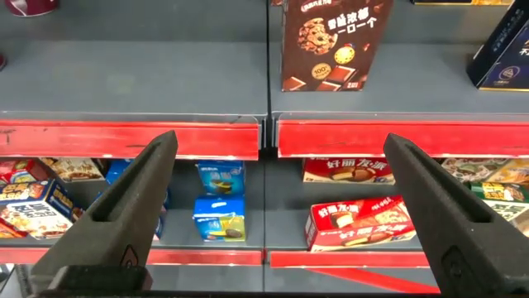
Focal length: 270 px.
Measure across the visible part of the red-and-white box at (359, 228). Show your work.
Physical size ≈ 10.7 cm
Edges: (356, 200), (361, 245)
Apparent size = √((361 − 356)² + (245 − 200)²) = 45 px
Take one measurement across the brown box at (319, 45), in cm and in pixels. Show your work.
Physical size ≈ 9.8 cm
Edges: (283, 45), (377, 45)
Apparent size = 377 − 283 = 94 px
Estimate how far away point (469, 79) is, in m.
0.33
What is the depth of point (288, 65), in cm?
28.2
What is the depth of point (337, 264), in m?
0.66
